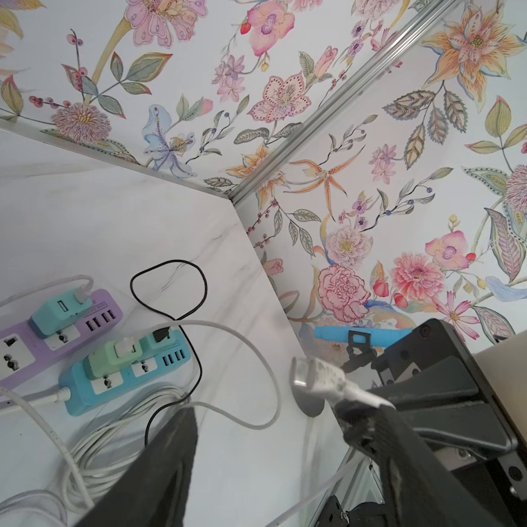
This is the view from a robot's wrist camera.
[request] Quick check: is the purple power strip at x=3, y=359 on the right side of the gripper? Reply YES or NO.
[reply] NO
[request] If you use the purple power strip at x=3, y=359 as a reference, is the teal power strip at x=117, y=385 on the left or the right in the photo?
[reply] Right
